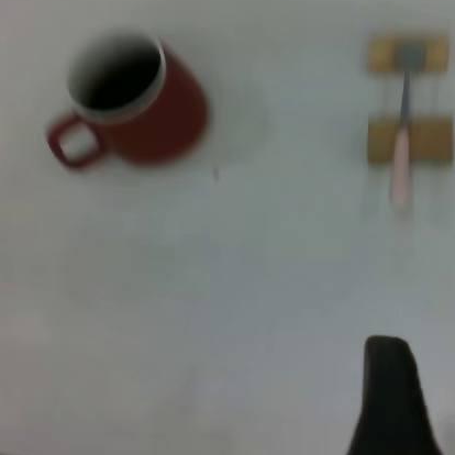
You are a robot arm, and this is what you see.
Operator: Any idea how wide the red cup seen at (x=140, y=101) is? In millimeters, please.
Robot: Edge to edge, the red cup seen at (x=140, y=101) spans 104 mm.
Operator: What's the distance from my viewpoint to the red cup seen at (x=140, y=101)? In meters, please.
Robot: The red cup seen at (x=140, y=101) appears at a camera distance of 0.466 m.
